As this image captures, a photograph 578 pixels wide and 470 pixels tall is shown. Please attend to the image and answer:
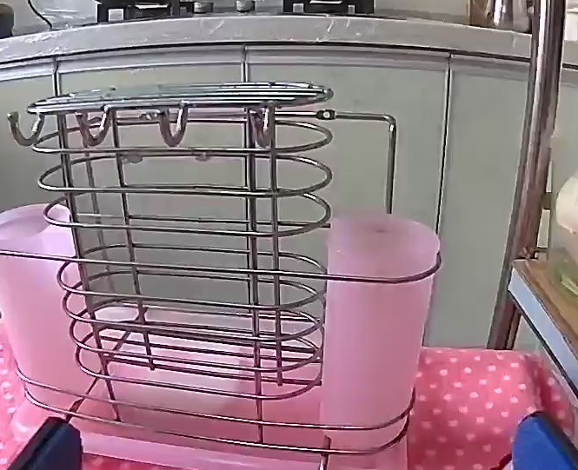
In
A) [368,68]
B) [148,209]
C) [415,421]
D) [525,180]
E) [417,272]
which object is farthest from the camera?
[148,209]

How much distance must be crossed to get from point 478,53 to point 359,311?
0.877 meters

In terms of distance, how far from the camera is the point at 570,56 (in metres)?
0.952

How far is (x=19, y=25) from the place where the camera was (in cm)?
147.2

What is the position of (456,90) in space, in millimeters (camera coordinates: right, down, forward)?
(331, -289, 998)

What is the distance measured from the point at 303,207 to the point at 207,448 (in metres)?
0.812

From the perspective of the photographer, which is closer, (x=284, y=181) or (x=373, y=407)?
(x=373, y=407)

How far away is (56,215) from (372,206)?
0.834 m

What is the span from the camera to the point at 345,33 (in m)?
0.959

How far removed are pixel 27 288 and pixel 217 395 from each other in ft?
0.469

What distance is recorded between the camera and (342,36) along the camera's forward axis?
962mm

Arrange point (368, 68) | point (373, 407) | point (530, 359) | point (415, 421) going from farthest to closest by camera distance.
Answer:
point (368, 68) → point (530, 359) → point (415, 421) → point (373, 407)

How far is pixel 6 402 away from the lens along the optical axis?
38.0cm

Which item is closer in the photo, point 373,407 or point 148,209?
point 373,407

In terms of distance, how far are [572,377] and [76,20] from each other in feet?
5.320

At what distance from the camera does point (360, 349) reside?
0.895 feet

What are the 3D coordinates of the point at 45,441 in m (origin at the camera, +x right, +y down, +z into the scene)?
(-0.050, 0.042, 0.096)

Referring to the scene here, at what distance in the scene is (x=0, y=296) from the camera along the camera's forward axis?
303 mm

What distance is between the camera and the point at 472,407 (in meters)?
0.377

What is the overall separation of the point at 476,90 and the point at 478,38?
10.7 centimetres

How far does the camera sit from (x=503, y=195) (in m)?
1.071

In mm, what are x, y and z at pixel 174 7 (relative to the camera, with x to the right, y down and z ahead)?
(-293, -584, 1258)
